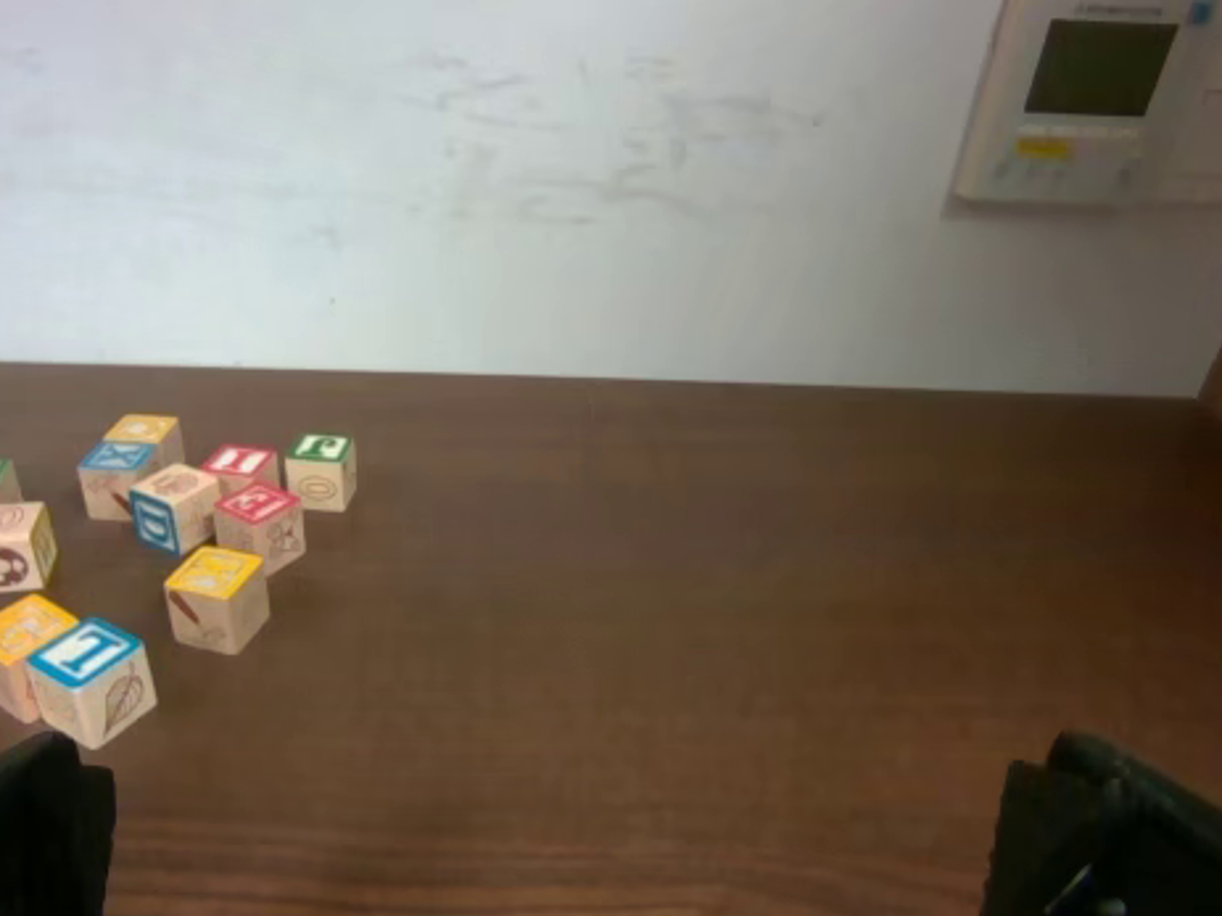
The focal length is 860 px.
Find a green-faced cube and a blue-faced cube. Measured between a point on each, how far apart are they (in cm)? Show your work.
Green-faced cube: at (320, 463), depth ≈ 44.3 cm
Blue-faced cube: at (91, 682), depth ≈ 29.9 cm
Gap in the image plane ≈ 9.3 cm
Depth gap = 44.3 − 29.9 = 14.4 cm
Straight-line distance = √(gap in the image plane² + depth gap²) = √(9.3² + 14.4²) = 17.1 cm
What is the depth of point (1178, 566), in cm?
45.0
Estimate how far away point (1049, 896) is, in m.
0.083
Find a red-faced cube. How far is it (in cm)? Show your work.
Position in the image: (257, 516)
Opposite edges: (217, 530), (302, 530)
Apparent span = 302 − 217 = 85 px
Actual span ≈ 3.8 cm
Distance = focal length × actual span / apparent span = 860 × 3.8 / 85 = 38.4 cm
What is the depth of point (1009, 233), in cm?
58.9
